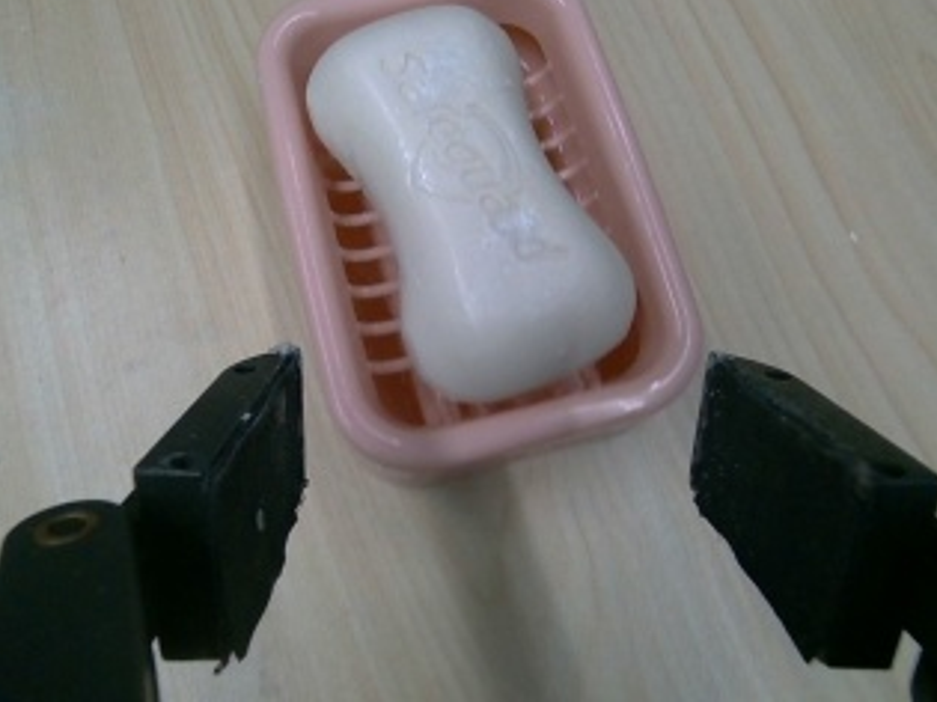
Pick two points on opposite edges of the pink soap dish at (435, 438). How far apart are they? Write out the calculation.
True span ≈ 8.3 cm
Opposite edges: (297, 259), (640, 159)
Apparent span = √((640 - 297)² + (259 - 159)²) = 357 px
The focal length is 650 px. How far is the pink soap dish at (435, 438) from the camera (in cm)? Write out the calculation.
Distance from the camera = focal length × true span / apparent span = 650 × 8.3 / 357 = 15.1 cm
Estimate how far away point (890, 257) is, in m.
0.185
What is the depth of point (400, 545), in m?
0.160
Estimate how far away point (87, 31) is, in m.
0.194
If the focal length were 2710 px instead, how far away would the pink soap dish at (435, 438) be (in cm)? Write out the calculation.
Distance from the camera = focal length × true span / apparent span = 2710 × 8.3 / 357 = 63.0 cm
